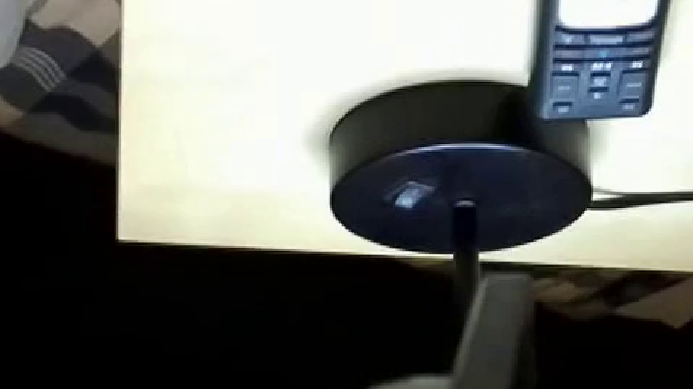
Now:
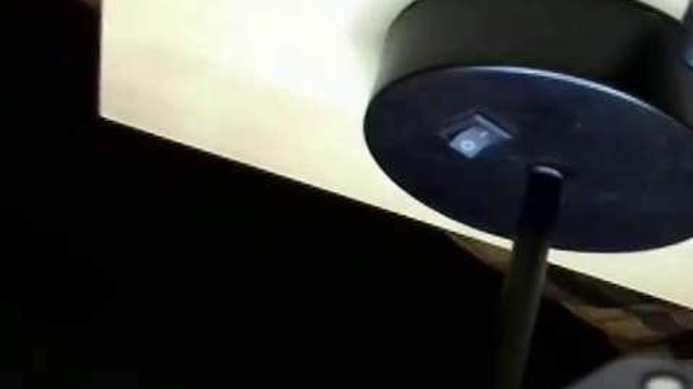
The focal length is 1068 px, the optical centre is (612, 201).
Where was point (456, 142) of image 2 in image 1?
[398, 200]
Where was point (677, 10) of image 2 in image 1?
[523, 82]
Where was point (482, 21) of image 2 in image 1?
[395, 122]
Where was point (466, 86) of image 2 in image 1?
[396, 165]
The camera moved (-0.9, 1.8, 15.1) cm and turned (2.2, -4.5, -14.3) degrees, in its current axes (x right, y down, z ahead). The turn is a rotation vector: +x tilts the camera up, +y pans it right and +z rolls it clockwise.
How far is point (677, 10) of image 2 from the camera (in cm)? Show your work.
Same point in image 1: (523, 82)
Lens distortion: small
Without the rotation = (523, 82) rotated by (-2.2, 4.5, 14.3) degrees = (633, 115)
Shift in y = 115 - 10 = 105 px
Pixels from centre = 115 - 201 = -86 px
Depth = (focal length · move down - pixels from centre · move ahead) / shift = (1068 · 1.8 - (-86) · 15.1) / 105 = (1922.4 - (-1298.6)) / 105 = 3221 / 105 = 30.7 cm
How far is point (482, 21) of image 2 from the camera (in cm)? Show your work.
Same point in image 1: (395, 122)
Lens distortion: small
Without the rotation = (395, 122) rotated by (-2.2, 4.5, 14.3) degrees = (501, 123)
Shift in y = 123 - 21 = 102 px
Pixels from centre = 123 - 201 = -78 px
Depth = (focal length · move down - pixels from centre · move ahead) / shift = (1068 · 1.8 - (-78) · 15.1) / 102 = (1922.4 - (-1177.8)) / 102 = 3100.2 / 102 = 30.4 cm
